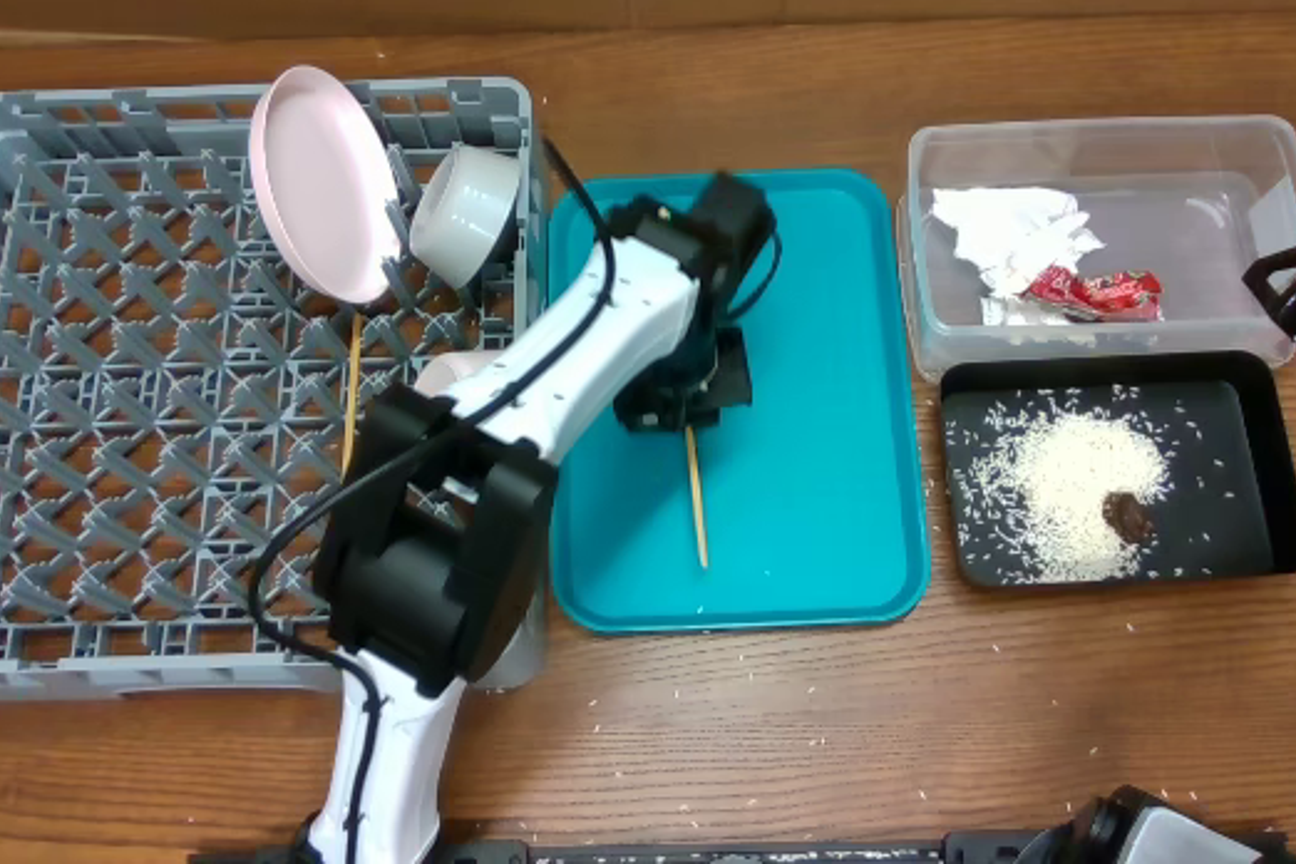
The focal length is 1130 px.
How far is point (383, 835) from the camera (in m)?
0.635
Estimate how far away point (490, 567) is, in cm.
50.8
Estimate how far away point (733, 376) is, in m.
0.824
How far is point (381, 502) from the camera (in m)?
0.519
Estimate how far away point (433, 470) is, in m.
0.555
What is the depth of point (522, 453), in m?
0.509
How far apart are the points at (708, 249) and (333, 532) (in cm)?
26.6
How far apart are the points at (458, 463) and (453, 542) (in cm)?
3.8
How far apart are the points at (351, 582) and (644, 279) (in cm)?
22.4
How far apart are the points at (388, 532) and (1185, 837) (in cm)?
45.6
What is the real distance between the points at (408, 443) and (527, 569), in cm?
8.2
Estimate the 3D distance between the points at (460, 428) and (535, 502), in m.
0.058
